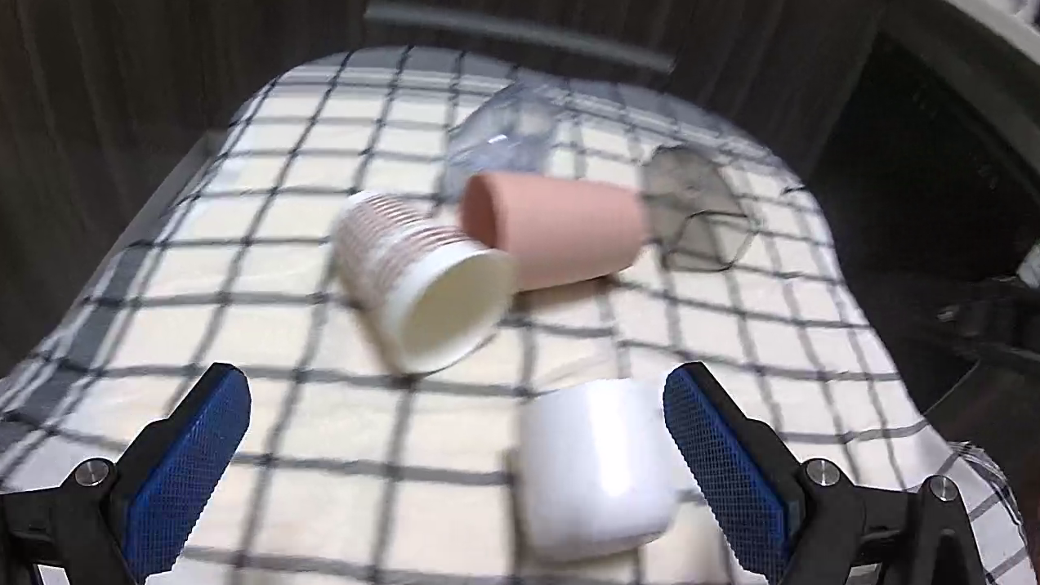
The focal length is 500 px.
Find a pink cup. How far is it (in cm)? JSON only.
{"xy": [564, 232], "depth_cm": 27.7}
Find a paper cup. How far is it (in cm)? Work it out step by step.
Position in the image: (432, 291)
Opposite edges: (382, 340), (442, 225)
Apparent size = √((442 - 382)² + (340 - 225)²) = 130 px
Actual size ≈ 6.3 cm
Depth = focal length × actual size / apparent size = 500 × 6.3 / 130 = 24.2 cm
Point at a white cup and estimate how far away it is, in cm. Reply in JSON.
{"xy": [595, 471], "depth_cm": 16.4}
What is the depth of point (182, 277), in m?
0.28
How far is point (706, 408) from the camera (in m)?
0.09
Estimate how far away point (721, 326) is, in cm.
30.6
